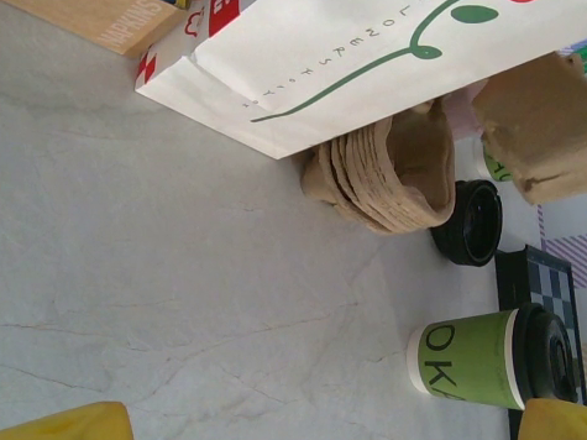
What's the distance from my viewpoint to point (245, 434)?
0.29 metres

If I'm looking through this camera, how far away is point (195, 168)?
0.30 metres

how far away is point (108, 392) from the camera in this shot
0.24 metres

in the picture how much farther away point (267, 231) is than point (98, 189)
0.08 metres

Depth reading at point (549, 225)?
0.81 metres

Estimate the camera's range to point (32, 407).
0.22 metres

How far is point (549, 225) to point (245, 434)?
0.72 metres

